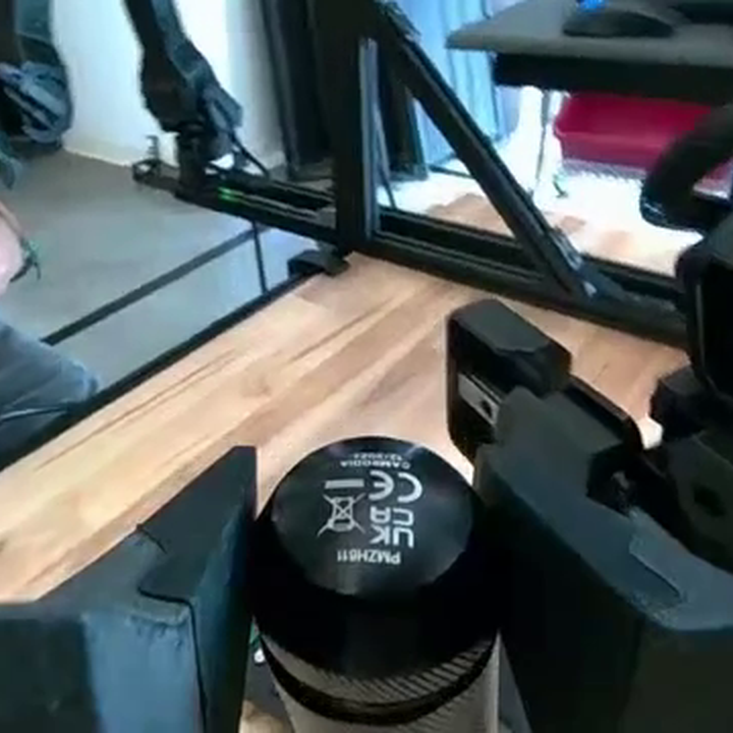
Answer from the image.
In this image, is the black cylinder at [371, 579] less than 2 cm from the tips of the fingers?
no
